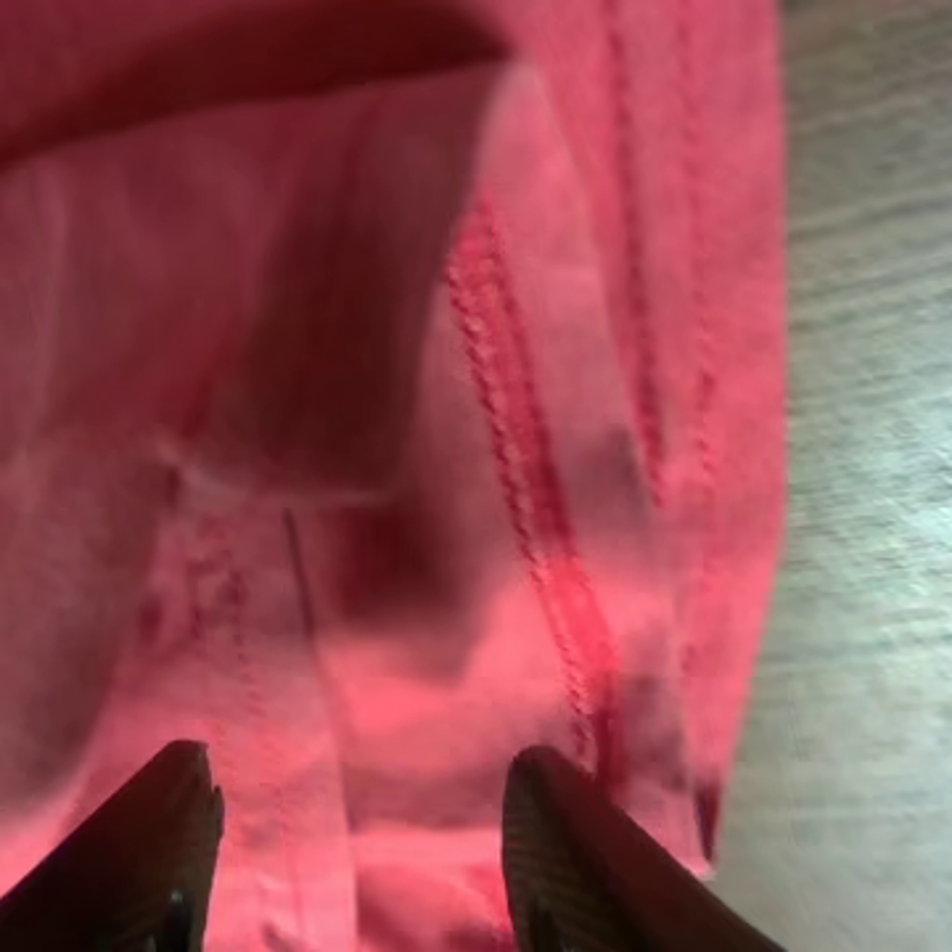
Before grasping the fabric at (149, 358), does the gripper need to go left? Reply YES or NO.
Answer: YES.
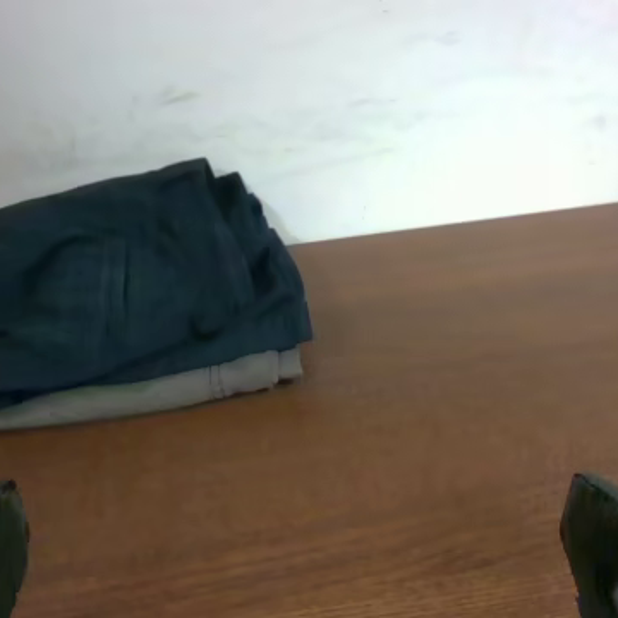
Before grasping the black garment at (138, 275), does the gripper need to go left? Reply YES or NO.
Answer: YES.
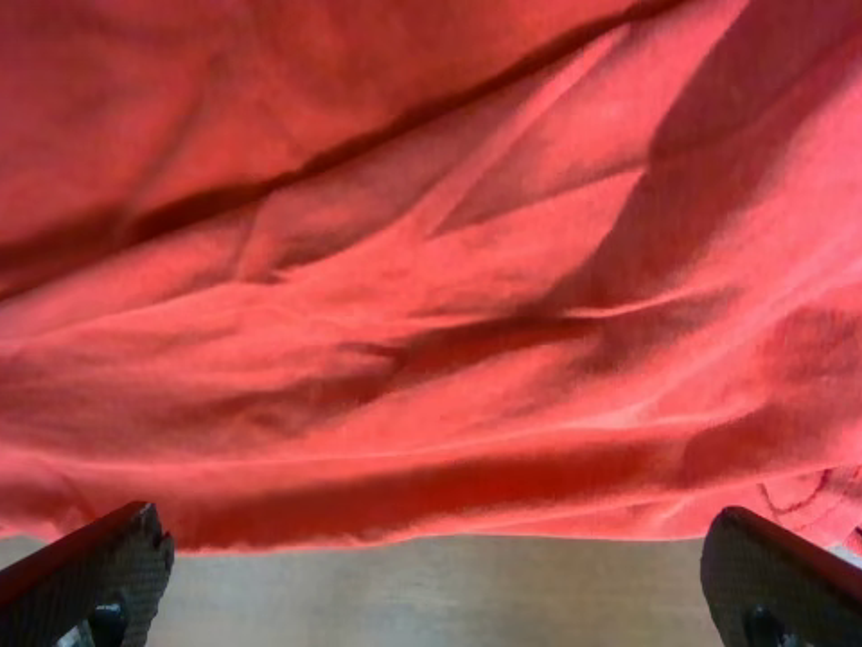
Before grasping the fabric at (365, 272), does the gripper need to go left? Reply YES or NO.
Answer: YES.
